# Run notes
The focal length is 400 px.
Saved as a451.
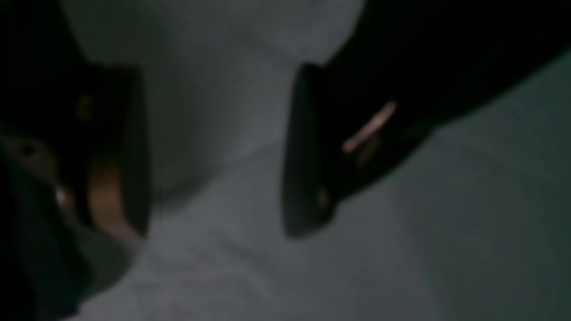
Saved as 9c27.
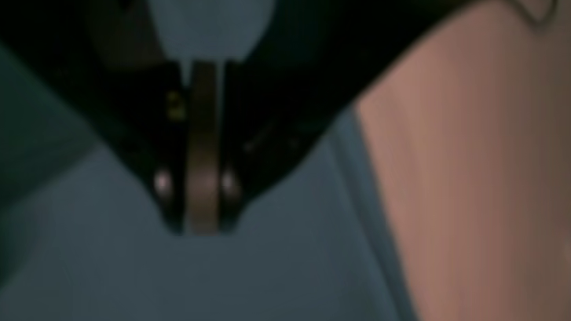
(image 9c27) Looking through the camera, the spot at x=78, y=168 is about 0.176 meters away.
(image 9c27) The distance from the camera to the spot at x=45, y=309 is 0.161 meters.
